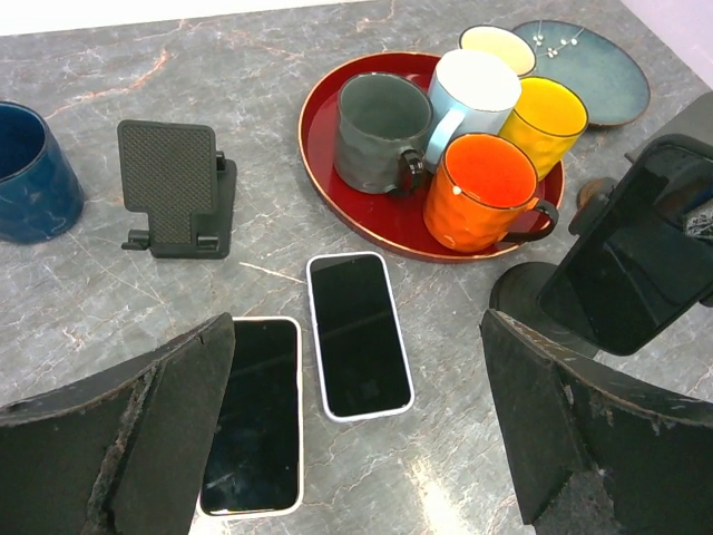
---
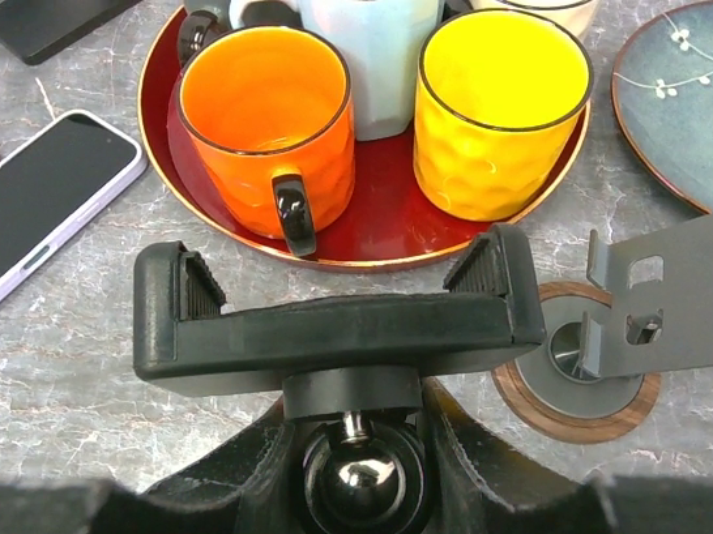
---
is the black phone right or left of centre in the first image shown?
right
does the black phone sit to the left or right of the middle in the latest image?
left
